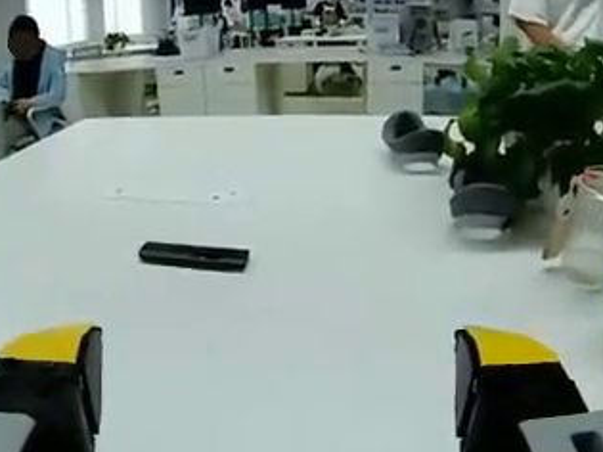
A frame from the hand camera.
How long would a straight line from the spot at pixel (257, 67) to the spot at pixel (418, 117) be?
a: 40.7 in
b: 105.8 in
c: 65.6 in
c: 65.6 in
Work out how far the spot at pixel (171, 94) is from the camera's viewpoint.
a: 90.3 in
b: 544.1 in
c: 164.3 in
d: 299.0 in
a: 90.3 in
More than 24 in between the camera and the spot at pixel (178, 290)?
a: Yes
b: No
b: No
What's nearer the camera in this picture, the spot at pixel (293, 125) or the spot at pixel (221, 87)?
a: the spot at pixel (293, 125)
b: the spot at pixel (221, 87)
a: the spot at pixel (293, 125)
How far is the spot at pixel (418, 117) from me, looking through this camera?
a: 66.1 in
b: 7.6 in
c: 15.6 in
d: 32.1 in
d: 32.1 in
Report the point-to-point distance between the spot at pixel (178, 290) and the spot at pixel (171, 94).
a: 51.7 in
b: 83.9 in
b: 83.9 in
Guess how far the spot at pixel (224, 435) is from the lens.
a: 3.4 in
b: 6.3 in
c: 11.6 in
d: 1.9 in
c: 11.6 in
